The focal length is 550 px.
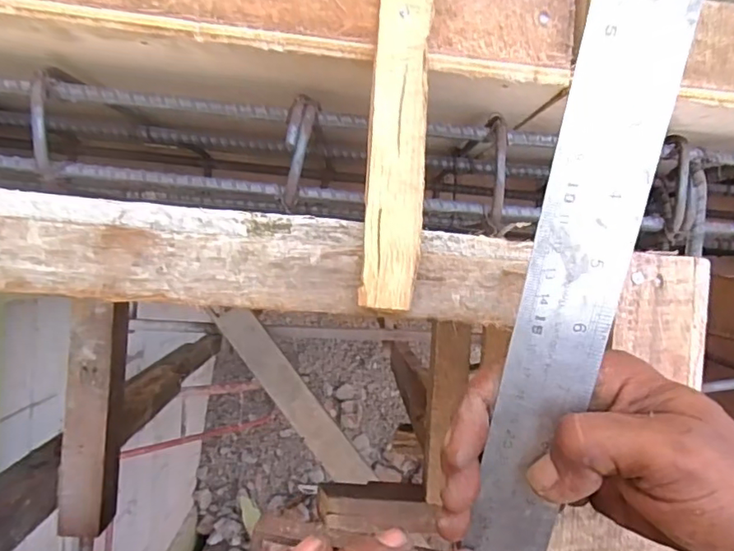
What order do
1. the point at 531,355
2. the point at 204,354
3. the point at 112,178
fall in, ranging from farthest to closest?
the point at 204,354 → the point at 112,178 → the point at 531,355

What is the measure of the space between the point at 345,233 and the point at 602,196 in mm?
183

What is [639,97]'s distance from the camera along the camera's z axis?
0.581ft

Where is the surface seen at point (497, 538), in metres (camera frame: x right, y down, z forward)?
(0.055, 0.110, 0.223)

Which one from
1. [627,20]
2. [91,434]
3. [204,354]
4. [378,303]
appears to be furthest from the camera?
[204,354]

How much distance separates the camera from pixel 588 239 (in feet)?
0.63

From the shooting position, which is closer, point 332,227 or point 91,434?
point 332,227

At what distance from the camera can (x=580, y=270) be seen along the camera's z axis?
0.637 feet

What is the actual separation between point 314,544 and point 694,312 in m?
0.28

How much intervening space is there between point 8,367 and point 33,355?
0.07 m

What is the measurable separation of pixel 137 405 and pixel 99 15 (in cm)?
83.4

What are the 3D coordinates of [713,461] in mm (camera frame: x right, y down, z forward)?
(116, 63, 173)

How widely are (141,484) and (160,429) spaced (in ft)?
0.81

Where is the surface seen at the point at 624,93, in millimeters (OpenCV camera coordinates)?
(87, -61, 178)

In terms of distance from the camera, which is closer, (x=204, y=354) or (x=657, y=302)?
(x=657, y=302)

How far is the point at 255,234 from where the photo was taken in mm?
340

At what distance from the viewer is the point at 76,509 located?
2.366 ft

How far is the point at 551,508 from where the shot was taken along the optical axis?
217 mm

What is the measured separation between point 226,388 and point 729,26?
240.3 centimetres

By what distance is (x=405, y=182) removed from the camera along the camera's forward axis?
1.055 feet

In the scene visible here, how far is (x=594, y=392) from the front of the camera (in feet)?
0.67

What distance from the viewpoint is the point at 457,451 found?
19.8 cm

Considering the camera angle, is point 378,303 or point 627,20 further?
point 378,303
